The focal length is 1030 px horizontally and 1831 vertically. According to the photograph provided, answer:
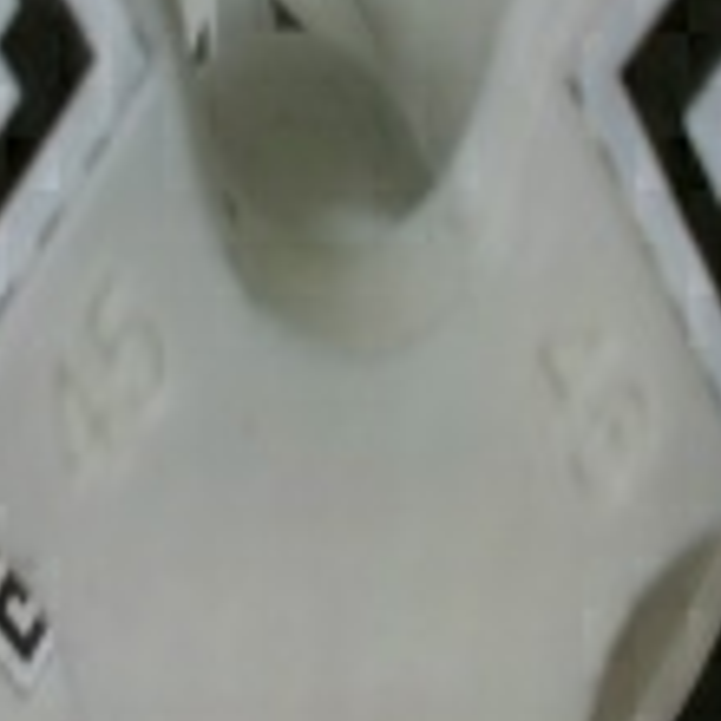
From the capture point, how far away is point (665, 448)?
0.083 meters

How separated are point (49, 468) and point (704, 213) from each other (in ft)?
0.157

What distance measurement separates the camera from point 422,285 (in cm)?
7.5

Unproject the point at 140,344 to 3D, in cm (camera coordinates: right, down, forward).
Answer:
(-1.5, -0.1, 6.9)

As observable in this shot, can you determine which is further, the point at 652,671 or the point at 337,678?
the point at 652,671

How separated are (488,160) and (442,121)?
0.376 feet

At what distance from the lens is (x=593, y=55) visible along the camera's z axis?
0.074m

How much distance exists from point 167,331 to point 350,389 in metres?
0.014

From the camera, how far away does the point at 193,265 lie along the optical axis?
0.230 feet

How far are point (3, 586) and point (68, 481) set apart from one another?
0.448 ft

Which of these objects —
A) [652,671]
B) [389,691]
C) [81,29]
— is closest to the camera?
[81,29]

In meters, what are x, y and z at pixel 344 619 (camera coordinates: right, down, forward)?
(-0.001, 0.011, 0.082)

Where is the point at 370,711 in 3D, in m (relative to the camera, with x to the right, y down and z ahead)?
(0.001, 0.016, 0.084)

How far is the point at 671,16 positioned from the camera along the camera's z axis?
0.074 m

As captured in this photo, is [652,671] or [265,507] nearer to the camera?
[265,507]

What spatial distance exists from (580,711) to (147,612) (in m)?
0.036

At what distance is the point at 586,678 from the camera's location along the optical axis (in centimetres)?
8.7

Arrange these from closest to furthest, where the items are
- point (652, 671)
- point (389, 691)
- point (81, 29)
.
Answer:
point (81, 29) < point (389, 691) < point (652, 671)

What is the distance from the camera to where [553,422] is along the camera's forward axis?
81mm

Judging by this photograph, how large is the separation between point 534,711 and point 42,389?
42 mm

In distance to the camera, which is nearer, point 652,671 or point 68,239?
point 68,239

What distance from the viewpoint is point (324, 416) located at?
0.251 feet

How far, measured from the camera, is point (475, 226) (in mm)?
75
